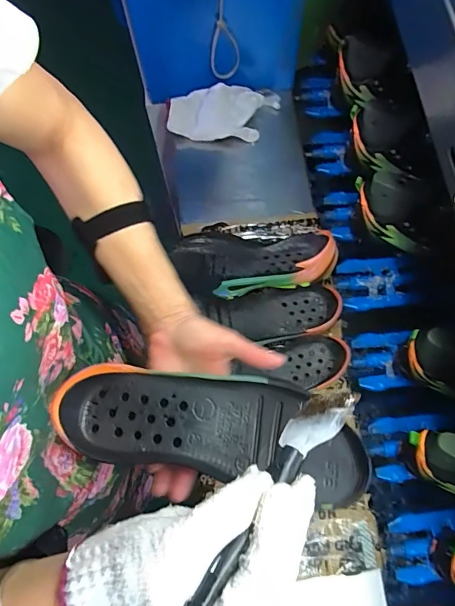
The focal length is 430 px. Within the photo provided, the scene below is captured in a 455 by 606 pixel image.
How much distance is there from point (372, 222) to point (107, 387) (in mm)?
532

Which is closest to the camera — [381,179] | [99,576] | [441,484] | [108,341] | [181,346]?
[99,576]

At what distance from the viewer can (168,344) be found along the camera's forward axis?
0.409 m

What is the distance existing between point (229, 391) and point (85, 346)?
149 mm

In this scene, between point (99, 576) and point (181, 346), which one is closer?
point (99, 576)

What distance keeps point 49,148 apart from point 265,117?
0.556 meters

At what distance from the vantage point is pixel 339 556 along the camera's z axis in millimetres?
558

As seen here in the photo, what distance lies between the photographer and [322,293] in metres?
0.667

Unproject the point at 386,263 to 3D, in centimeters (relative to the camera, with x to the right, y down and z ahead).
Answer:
(28.0, -6.8, 75.4)

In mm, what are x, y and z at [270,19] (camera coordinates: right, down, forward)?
(76, -489, 783)

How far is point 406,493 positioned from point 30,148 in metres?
0.821

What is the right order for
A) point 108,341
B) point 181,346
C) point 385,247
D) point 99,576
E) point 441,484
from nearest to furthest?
point 99,576, point 181,346, point 108,341, point 441,484, point 385,247

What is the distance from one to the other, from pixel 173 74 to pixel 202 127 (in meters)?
0.121

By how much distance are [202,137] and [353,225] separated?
0.322 meters

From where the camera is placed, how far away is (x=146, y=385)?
1.240 ft

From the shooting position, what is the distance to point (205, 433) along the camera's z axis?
366 mm

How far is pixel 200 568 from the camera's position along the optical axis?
224 mm

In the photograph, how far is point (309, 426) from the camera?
0.269 m

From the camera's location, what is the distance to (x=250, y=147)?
2.725 ft

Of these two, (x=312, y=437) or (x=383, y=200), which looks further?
(x=383, y=200)

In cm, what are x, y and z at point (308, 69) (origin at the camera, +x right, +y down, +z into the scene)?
(16.6, -47.2, 91.0)

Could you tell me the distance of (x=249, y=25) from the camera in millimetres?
802

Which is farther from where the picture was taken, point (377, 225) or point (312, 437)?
point (377, 225)
